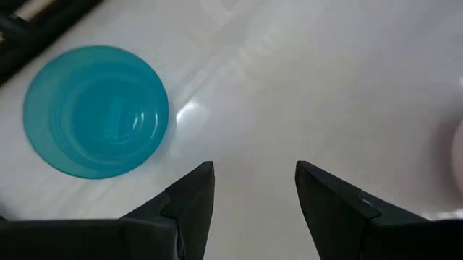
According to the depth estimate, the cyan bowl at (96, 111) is 229 millimetres from the camera.
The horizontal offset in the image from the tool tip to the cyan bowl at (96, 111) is 146 millimetres left.
